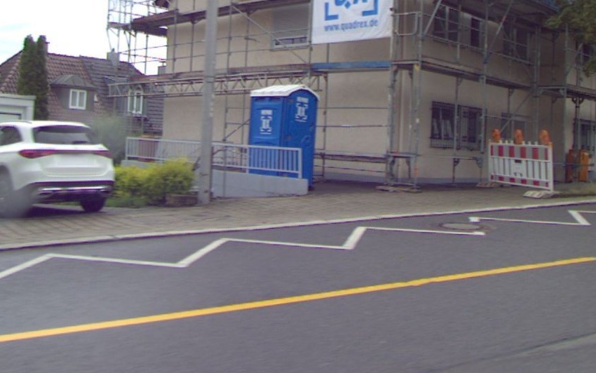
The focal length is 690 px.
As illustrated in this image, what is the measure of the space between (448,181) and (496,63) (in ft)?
23.0

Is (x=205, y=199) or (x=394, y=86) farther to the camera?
(x=394, y=86)

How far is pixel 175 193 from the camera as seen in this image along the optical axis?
12944mm

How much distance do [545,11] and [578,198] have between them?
10.2 metres

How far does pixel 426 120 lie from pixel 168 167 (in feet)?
28.1

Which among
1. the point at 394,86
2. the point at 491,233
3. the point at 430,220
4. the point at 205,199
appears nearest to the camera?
the point at 491,233

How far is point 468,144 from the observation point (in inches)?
841

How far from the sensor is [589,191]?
1313 cm

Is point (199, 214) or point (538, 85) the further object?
point (538, 85)

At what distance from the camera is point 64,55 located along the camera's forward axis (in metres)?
38.9

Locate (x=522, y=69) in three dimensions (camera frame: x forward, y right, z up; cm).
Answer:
(2398, 746, 382)

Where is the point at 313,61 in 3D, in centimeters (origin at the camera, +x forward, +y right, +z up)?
(1771, 41, 308)

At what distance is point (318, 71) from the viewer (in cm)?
1929

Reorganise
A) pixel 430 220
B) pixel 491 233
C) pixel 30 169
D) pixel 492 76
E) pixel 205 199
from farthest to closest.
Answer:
pixel 492 76 → pixel 205 199 → pixel 30 169 → pixel 430 220 → pixel 491 233

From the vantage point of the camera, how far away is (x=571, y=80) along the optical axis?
79.0 ft

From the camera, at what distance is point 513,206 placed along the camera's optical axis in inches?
433

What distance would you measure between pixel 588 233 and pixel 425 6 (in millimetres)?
11413

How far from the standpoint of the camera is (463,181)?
1826 cm

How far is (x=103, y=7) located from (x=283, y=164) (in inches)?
480

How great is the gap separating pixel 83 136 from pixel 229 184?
4686 millimetres

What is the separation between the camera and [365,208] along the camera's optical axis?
435 inches

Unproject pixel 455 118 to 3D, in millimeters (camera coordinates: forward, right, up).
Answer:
(20694, 4512, 1939)

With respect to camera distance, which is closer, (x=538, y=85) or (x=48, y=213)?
(x=48, y=213)
